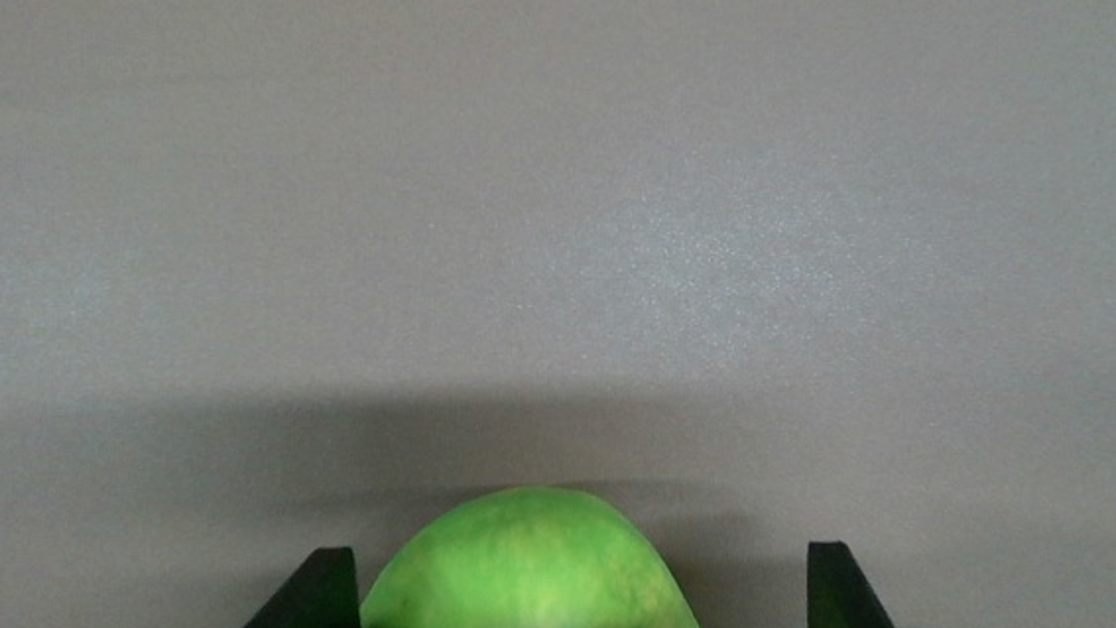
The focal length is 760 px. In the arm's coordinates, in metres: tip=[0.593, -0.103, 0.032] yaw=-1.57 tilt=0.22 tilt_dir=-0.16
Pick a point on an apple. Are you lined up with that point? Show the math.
Apple: pixel (520, 625)
Spot straight below the gripper: (584, 559)
Gap right in the picture ≈ -0.012 m
Gap up in the picture ≈ -0.007 m
Picture right, in the arm's axes = (cos(yaw), sin(yaw)) = (cos(-1.57), sin(-1.57)) = (0.001, -1.000)
Picture up, in the arm's axes = (-sin(yaw), cos(yaw)) = (1.000, 0.001)
Move = gap right × picture right + gap up × picture up = -0.012 × (0.001, -1.000) + (-0.007) × (1.000, 0.001) = (-0.007, 0.012) m
Target = tip + move = (0.593, -0.103) + (-0.007, 0.012) = (0.586, -0.091) m
Distance to move = √((-0.007)² + 0.012²) = 0.014 m
Lined up (within 0.02 m)? 0.014 < 0.02, so yes
